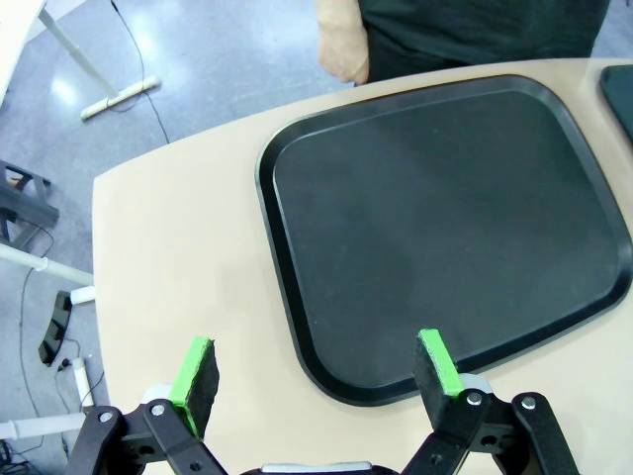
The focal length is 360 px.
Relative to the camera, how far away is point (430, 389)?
0.110 m

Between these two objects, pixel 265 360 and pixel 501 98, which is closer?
pixel 265 360

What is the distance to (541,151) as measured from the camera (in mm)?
309

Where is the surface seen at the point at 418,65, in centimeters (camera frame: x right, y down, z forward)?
(13.8, -23.9, 42.9)

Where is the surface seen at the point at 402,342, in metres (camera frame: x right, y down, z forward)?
(0.069, 0.080, 0.276)

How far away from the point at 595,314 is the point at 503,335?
0.316 ft

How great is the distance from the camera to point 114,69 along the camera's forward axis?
1602mm

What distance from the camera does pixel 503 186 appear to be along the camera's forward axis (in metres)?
0.303

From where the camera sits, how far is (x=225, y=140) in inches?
13.91

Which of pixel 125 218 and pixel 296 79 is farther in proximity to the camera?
pixel 296 79

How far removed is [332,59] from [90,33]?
2.321 m

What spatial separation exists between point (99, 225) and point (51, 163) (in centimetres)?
167.7

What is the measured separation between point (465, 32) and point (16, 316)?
2.019m

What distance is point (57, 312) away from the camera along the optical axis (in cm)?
123.6

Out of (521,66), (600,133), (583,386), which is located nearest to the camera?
(583,386)

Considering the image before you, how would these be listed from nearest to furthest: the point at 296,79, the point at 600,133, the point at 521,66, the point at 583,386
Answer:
the point at 583,386
the point at 600,133
the point at 521,66
the point at 296,79

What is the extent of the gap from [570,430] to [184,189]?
1.447 feet

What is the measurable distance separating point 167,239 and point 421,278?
0.780 ft

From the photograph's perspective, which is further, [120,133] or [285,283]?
[120,133]

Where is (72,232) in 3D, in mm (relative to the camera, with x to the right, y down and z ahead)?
(-1102, -52, 1366)

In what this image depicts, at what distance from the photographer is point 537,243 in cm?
28.5

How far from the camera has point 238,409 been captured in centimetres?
27.7

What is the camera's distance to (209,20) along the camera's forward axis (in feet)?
5.243
